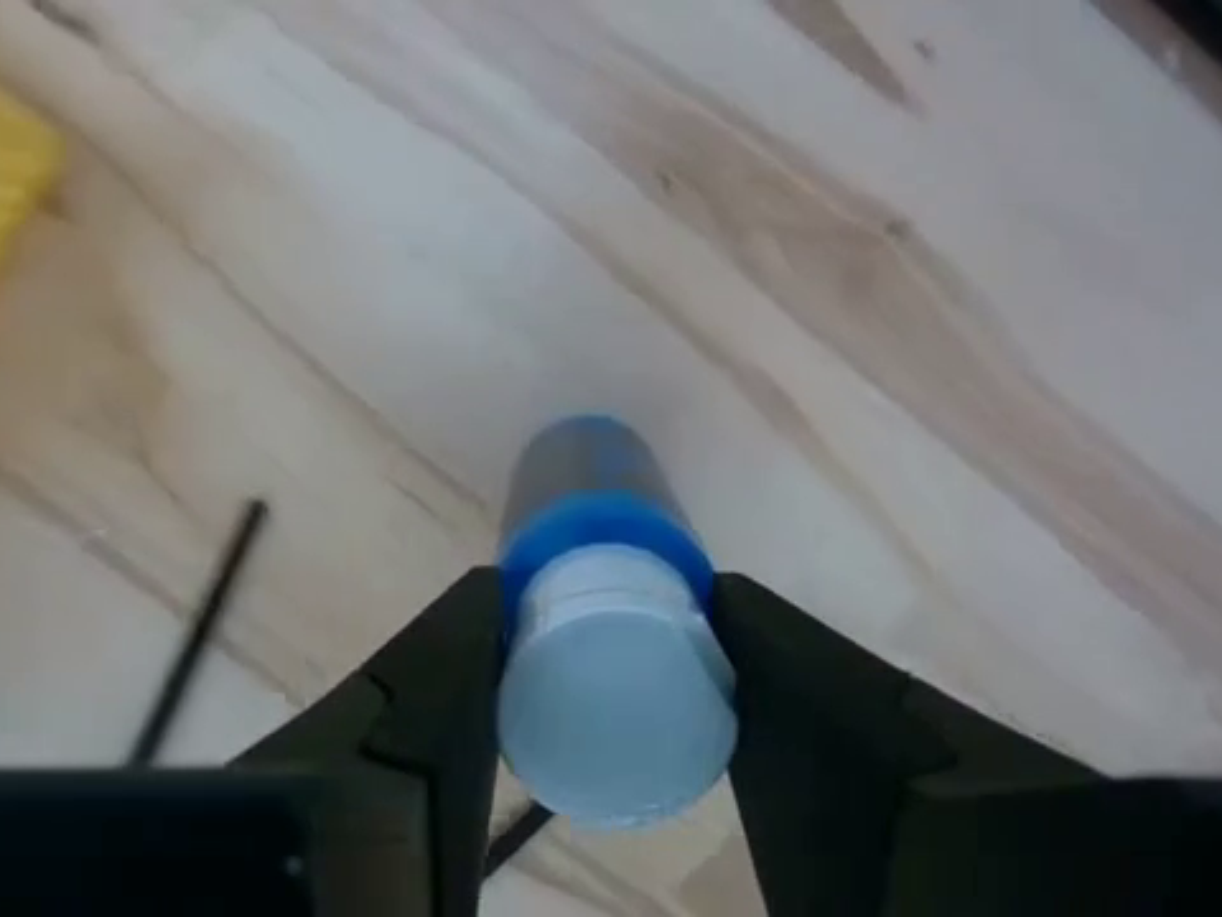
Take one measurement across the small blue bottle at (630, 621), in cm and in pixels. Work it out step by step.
True span: about 2.2 cm
Edge pixels: (510, 621), (706, 621)
Apparent span = 706 - 510 = 196 px
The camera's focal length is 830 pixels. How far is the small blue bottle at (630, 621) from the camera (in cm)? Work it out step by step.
Distance = focal length * true span / apparent span = 830 * 2.2 / 196 = 9.3 cm
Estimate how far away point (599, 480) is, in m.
0.120
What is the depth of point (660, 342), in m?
0.190
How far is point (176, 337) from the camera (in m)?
0.195
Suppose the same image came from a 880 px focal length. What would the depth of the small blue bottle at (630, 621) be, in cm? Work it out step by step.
Distance = focal length * true span / apparent span = 880 * 2.2 / 196 = 9.9 cm
